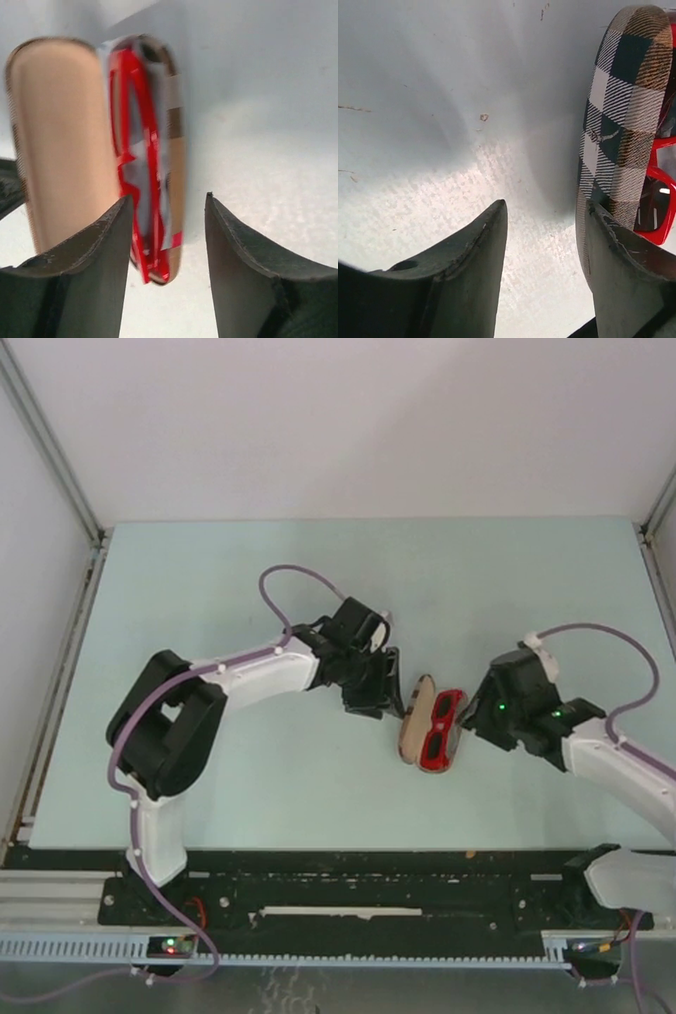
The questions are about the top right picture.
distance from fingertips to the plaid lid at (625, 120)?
57 millimetres
